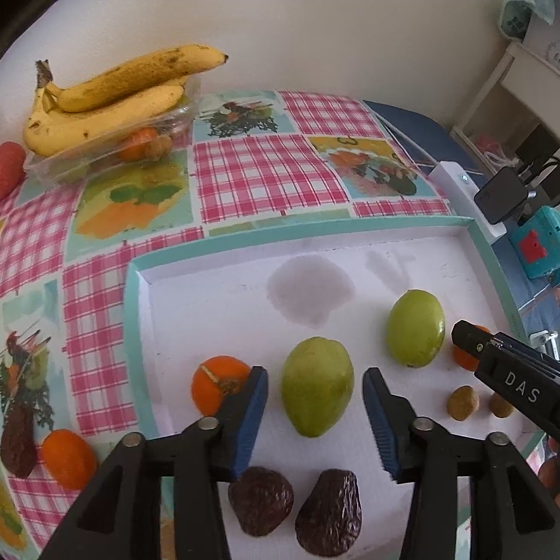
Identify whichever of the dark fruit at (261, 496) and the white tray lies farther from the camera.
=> The white tray.
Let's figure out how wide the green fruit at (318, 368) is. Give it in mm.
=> ~35 mm.
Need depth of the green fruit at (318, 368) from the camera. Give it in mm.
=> ~121 mm.
